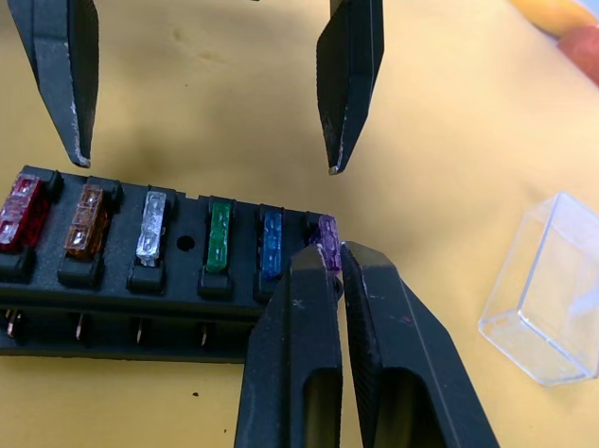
What's the camera depth reading for point <408, 185>? Answer: about 18.6 cm
What's the camera depth reading for point <366, 318>? Answer: about 6.8 cm
What's the camera depth reading for point <224, 224>? Answer: about 10.5 cm
What's the camera depth reading for point <200, 378>? Answer: about 11.3 cm
What's the camera depth reading for point <337, 94>? Answer: about 12.2 cm
What's the camera depth reading for point <99, 355>? Answer: about 10.2 cm
Tell me the distance from the camera to point <293, 333>. Answer: about 6.4 cm
